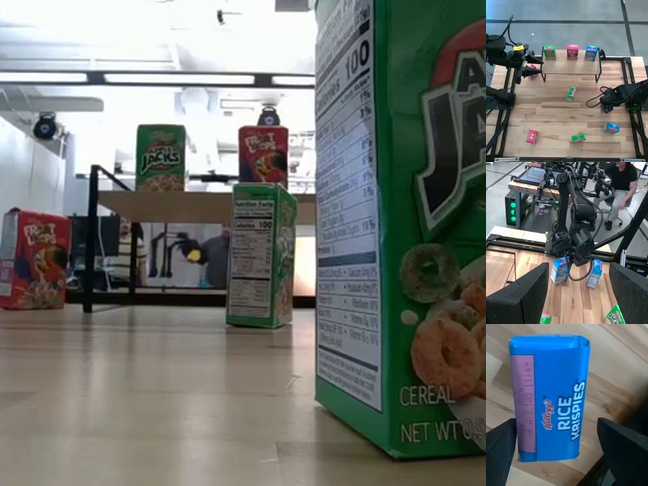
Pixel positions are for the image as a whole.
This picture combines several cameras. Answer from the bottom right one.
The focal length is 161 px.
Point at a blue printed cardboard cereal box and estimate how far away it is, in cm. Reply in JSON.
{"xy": [548, 396], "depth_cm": 8.3}
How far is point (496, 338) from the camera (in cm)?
18.7
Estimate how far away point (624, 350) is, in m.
0.206
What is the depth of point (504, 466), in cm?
8.3
